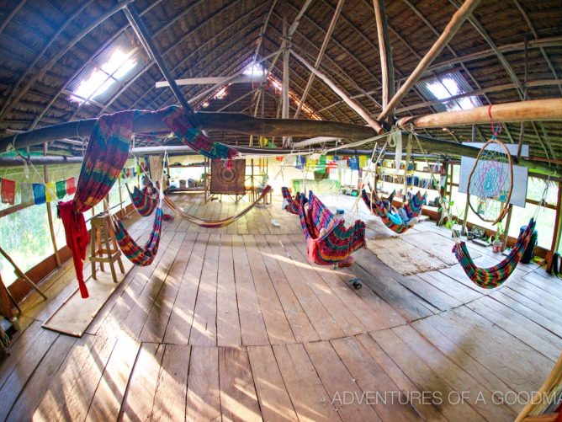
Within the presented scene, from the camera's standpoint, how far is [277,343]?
212 cm

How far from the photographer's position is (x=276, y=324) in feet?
7.71

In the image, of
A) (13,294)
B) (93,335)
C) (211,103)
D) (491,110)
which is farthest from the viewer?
(211,103)

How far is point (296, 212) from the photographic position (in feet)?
18.1

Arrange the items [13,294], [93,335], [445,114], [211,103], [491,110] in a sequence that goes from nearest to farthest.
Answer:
[491,110] → [445,114] → [93,335] → [13,294] → [211,103]

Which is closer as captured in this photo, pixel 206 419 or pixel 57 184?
pixel 206 419

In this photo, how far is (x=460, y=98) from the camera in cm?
373

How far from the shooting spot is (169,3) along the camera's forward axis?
2.57 m

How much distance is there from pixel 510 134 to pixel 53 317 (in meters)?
6.53

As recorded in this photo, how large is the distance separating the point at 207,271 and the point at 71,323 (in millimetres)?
1439

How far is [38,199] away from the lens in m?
2.89

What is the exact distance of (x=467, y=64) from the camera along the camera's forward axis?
3161 mm

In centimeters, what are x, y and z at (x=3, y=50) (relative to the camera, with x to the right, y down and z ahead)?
(-207, -121, 192)

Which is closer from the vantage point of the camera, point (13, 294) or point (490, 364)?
point (490, 364)

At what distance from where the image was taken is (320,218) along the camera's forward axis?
12.0ft

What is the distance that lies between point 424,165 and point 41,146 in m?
8.30

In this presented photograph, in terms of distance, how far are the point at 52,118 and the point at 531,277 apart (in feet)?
22.0

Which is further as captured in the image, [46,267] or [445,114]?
[46,267]

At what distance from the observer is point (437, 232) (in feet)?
17.4

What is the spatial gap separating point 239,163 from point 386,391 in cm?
604

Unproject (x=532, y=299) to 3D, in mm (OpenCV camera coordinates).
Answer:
(2989, 1050, 2843)

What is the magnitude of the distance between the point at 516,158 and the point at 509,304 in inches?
64.3

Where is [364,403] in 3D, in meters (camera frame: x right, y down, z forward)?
(0.56, 1.27, 1.61)
